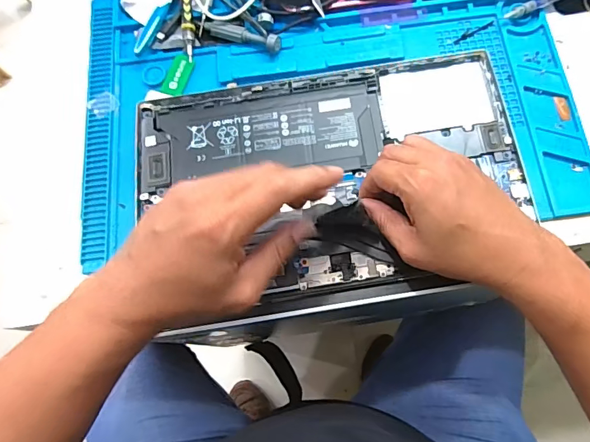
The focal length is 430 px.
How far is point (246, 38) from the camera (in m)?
0.426
